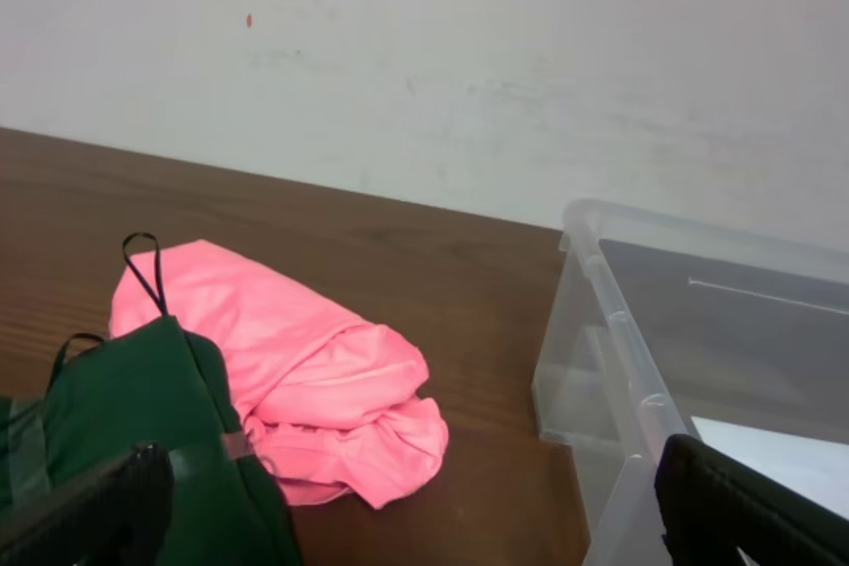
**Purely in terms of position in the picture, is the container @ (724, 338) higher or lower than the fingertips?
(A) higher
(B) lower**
A

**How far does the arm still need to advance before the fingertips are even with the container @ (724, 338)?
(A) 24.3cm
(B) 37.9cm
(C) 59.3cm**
A

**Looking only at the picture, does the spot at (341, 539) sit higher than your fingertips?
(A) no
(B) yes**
A

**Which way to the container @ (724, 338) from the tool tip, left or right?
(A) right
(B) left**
A

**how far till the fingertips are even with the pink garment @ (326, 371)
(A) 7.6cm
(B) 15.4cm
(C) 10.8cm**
B

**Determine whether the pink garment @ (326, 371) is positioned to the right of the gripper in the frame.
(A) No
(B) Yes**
A

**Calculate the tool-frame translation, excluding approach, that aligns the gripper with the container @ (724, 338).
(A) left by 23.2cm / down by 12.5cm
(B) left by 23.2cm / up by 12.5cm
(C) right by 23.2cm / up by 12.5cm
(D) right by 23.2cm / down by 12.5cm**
D

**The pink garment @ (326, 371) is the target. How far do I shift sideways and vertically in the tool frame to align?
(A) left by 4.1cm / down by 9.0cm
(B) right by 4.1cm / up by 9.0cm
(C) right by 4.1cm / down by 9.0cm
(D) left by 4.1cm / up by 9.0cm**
A

